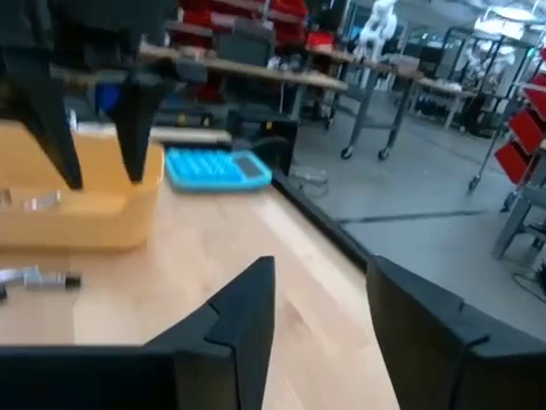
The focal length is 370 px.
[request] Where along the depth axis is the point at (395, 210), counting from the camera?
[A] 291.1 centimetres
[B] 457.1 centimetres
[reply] A
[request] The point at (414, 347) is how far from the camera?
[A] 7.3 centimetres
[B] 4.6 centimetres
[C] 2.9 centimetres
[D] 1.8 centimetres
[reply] A
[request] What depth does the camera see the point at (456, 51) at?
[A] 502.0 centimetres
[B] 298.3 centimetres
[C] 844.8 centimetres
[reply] A
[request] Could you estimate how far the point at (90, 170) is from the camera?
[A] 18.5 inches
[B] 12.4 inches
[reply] A
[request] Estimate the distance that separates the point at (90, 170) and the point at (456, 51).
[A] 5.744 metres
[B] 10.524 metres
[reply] A
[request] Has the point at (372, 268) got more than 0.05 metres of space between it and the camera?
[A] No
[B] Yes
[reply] B
